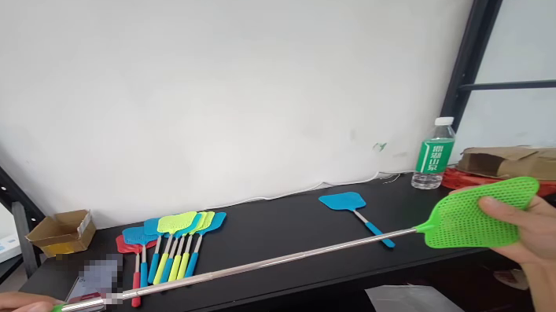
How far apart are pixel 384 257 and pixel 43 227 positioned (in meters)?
0.77

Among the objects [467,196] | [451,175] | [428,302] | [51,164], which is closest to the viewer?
[467,196]

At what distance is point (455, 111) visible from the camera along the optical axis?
787 millimetres

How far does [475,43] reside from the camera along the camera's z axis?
2.348 feet

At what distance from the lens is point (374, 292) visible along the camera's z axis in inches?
42.62

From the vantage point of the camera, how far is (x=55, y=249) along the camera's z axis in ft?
1.53

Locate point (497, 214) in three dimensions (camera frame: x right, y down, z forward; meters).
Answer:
(0.206, 0.076, 0.257)

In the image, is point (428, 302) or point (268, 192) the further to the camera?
point (428, 302)

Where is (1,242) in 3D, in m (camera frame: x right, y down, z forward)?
(-0.711, 0.284, 0.506)

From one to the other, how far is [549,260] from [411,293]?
1.09 m

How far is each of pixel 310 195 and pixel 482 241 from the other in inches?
19.40

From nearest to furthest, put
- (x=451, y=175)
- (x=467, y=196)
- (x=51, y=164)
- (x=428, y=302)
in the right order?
(x=467, y=196) → (x=51, y=164) → (x=451, y=175) → (x=428, y=302)

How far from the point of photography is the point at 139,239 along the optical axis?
0.52 meters

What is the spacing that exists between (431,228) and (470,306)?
3.359ft

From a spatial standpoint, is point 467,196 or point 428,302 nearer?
point 467,196

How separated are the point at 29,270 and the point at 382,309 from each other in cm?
128.2

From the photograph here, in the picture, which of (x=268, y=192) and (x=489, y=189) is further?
(x=268, y=192)

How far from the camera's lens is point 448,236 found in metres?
0.27

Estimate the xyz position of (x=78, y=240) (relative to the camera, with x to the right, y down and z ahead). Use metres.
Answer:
(-0.466, 0.255, 0.487)

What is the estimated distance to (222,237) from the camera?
1.737 feet

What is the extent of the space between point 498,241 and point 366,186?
1.682 feet

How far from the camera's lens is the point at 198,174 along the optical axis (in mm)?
668

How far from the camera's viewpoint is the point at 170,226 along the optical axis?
0.56 metres
